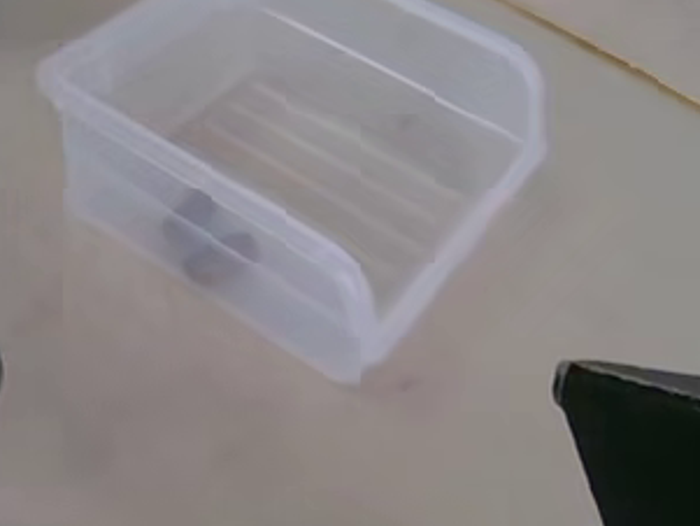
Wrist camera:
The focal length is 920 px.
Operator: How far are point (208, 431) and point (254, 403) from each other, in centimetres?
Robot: 1.5 centimetres.
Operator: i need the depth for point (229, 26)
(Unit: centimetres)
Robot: 28.2 centimetres.
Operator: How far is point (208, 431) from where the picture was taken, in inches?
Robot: 8.7 inches.
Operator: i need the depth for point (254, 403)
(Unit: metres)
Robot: 0.230 metres.
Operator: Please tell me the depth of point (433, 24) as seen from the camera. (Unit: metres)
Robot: 0.278 metres.
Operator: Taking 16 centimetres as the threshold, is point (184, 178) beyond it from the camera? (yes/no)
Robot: Yes.
